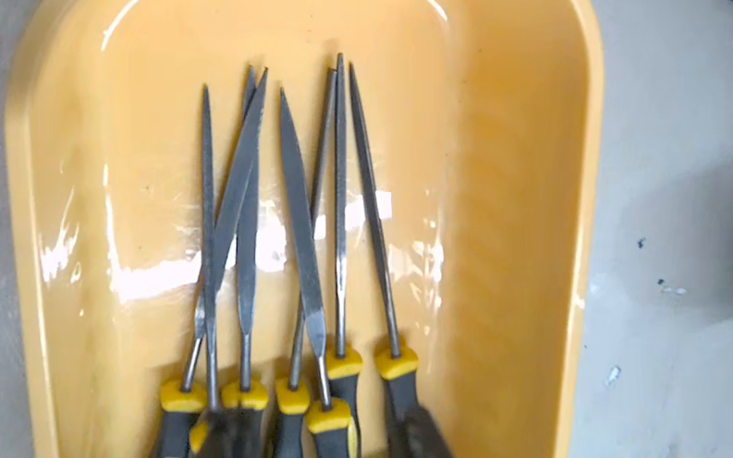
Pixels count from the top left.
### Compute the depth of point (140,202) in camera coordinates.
about 219 millimeters

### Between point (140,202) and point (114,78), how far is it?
about 43 millimeters

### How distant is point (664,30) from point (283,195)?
about 184 millimeters

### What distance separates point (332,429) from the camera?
about 255 millimeters

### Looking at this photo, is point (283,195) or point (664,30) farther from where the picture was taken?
point (664,30)

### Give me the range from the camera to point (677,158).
about 303 millimeters

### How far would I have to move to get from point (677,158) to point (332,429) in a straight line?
about 196 millimeters

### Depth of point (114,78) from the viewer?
about 199 millimeters

